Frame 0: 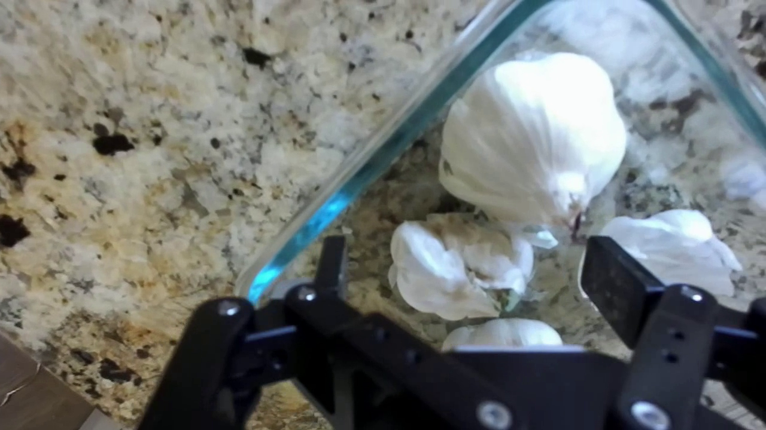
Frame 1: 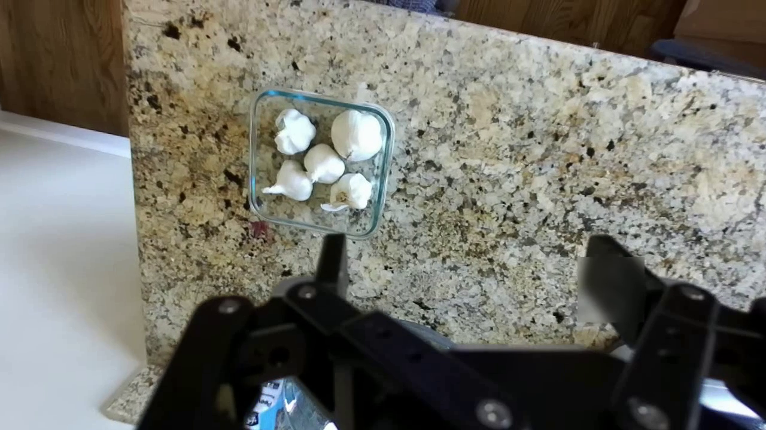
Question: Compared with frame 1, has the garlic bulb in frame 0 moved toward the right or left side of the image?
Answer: Right

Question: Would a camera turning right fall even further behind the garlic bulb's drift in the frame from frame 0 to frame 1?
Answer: Yes

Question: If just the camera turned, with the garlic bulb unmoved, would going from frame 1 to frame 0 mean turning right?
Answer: No

